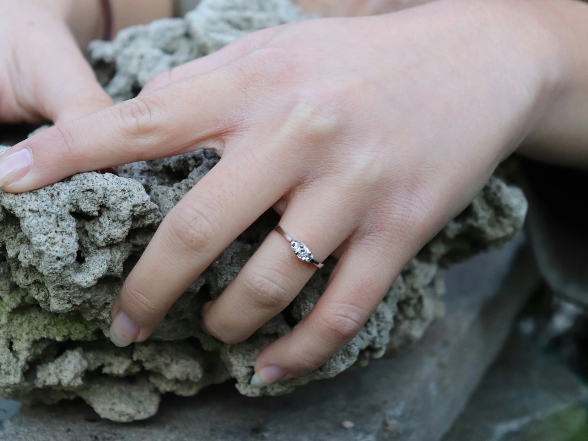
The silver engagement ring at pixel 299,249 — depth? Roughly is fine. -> Close to 8 inches.
